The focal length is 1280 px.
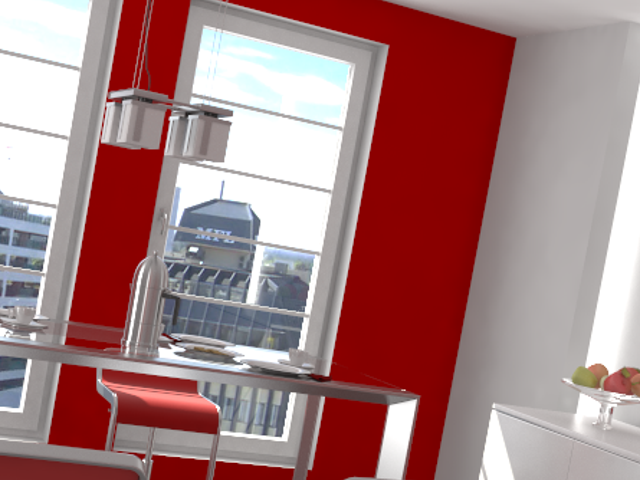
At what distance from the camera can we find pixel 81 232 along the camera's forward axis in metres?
5.75

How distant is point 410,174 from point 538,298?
36.3 inches

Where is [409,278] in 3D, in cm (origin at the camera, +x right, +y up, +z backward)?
(44, -19, -634)

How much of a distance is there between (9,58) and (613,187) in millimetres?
2707

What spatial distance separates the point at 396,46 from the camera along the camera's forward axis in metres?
6.23

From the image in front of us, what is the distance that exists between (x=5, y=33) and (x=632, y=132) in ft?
9.24

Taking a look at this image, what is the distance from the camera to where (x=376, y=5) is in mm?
6178

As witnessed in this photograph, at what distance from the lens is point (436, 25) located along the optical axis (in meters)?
6.31

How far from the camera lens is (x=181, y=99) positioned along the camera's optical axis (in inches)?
234

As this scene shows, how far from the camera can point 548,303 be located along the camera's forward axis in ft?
19.0

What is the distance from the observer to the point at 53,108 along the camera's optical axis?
18.9 feet

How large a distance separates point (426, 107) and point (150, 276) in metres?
2.84

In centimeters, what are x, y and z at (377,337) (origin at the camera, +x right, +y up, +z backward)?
(29, -48, -630)

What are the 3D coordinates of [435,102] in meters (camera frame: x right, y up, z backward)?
(0.57, 0.67, -6.33)

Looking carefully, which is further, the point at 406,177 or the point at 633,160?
the point at 406,177

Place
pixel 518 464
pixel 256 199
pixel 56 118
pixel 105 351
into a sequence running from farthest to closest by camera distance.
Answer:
pixel 256 199
pixel 56 118
pixel 518 464
pixel 105 351

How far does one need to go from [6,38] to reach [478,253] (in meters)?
2.50

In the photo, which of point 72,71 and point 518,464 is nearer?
point 518,464

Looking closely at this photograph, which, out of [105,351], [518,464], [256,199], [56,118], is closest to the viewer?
[105,351]

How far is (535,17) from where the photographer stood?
593 centimetres

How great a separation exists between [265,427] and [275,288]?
0.69 meters

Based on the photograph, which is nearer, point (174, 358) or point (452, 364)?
point (174, 358)

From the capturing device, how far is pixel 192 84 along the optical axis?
5.96 m
